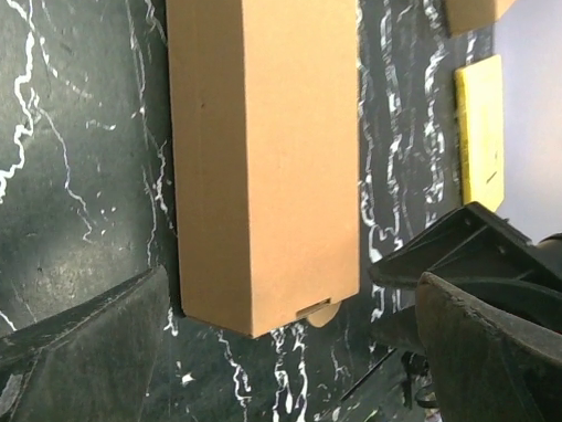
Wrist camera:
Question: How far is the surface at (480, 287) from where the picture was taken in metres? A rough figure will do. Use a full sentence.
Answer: The camera is separated from the surface at (480, 287) by 0.25 meters.

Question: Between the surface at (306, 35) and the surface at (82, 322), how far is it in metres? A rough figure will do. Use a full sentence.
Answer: The straight-line distance between the surface at (82, 322) and the surface at (306, 35) is 0.17 meters.

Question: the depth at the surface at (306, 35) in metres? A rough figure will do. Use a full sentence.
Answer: The image puts the surface at (306, 35) at a depth of 0.21 meters.

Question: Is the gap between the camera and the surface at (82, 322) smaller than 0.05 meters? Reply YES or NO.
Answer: NO

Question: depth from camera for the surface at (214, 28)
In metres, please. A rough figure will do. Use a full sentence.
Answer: In this image, the depth of the surface at (214, 28) is roughly 0.19 meters.

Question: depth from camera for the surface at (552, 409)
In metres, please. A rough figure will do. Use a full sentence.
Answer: The estimated depth of the surface at (552, 409) from the camera is 0.07 meters.

